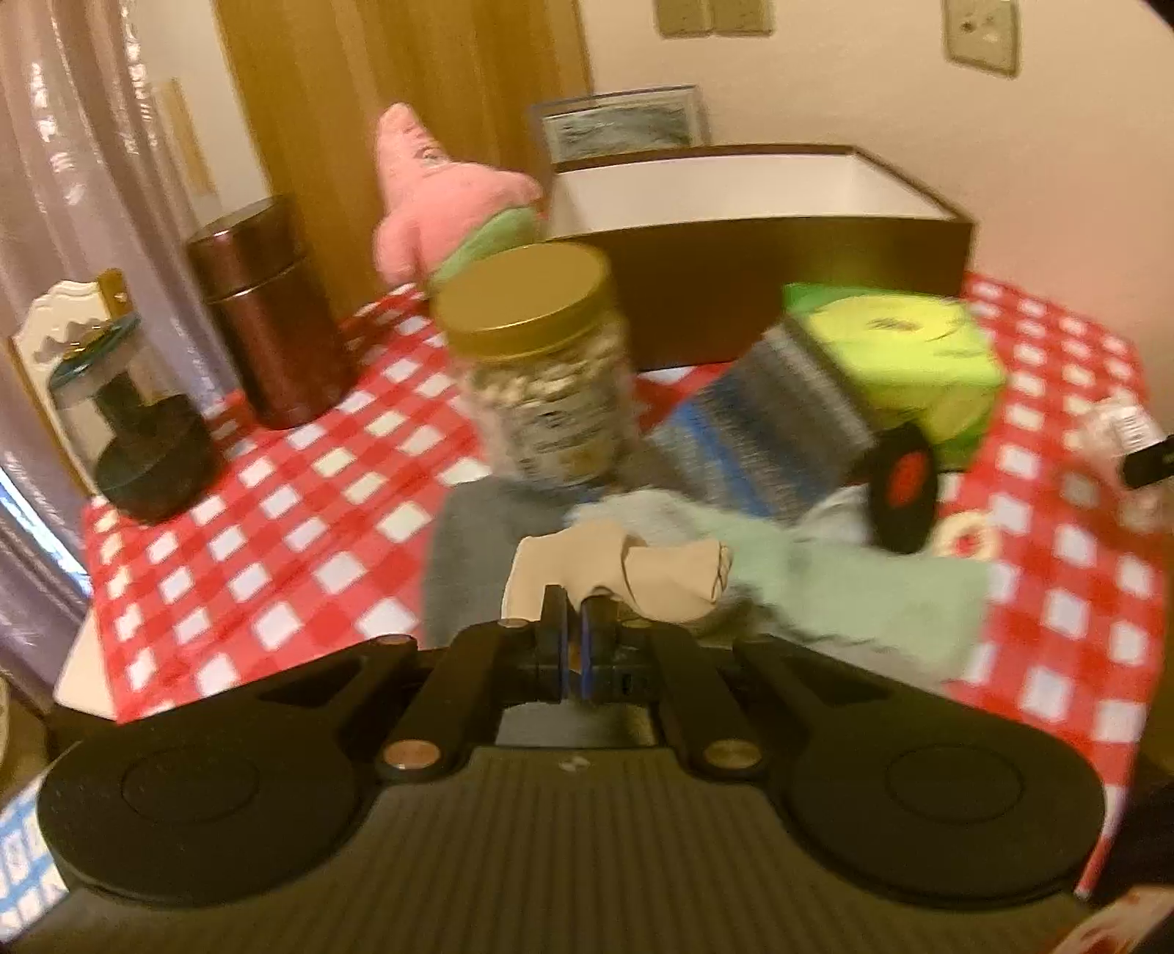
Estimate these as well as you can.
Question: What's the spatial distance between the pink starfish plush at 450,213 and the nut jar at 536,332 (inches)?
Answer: 12.6 inches

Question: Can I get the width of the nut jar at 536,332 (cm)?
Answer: 8.9 centimeters

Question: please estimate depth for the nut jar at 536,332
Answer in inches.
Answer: 9.7 inches

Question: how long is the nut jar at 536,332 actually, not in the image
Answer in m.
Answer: 0.140 meters

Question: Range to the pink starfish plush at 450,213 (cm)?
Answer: 48.8 centimeters

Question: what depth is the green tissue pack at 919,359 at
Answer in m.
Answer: 0.259 meters

